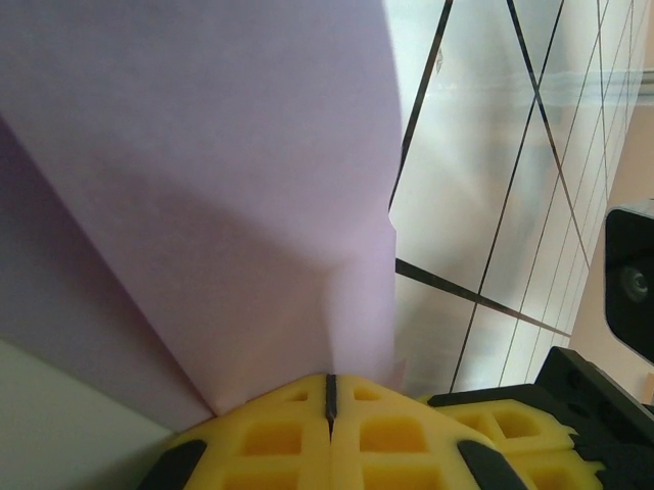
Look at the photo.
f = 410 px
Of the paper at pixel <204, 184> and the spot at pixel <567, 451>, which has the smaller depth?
The paper at pixel <204, 184>.

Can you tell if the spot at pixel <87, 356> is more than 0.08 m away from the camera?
No.

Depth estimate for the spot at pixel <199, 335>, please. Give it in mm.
66 mm.

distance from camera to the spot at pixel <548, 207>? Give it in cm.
26.2 cm.

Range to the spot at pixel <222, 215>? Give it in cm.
6.5 cm.

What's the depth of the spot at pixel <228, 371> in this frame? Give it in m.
0.073 m.

